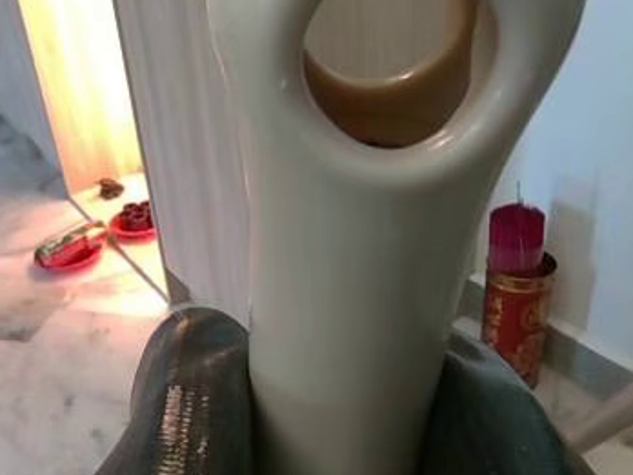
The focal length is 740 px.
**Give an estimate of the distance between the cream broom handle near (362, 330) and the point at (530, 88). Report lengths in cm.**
2.5

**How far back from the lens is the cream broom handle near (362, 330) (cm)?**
6.9

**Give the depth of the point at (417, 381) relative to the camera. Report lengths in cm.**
7.4

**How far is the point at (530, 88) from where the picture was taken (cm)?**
6.5

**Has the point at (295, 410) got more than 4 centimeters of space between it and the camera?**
Yes

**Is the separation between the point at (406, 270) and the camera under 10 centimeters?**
Yes

